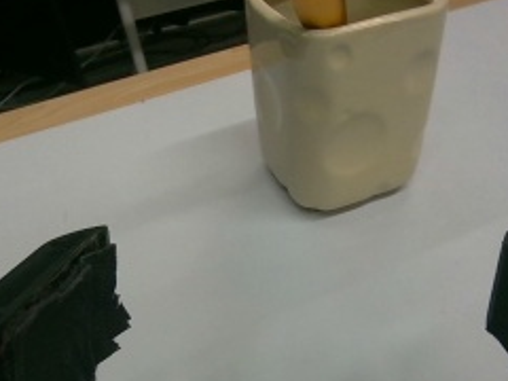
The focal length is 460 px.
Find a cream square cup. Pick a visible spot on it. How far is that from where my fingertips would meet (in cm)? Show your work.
Where the fingertips would meet: pixel (299, 270), depth: about 11.4 cm
Cream square cup: pixel (343, 79), depth: about 20.6 cm
Ahead = object depth - fingertip depth = 20.6 - 11.4 = 9.2 cm
Right of the fingertips: about 2.8 cm
Down from the fingertips: about -8.0 cm
Total distance = sqrt(ahead^2 + right^2 + down^2) = sqrt(9.2^2 + 2.8^2 + (-8.0)^2) = 12.5 cm
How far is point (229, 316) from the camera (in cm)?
22.6
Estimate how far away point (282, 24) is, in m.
0.206
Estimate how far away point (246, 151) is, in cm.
32.4
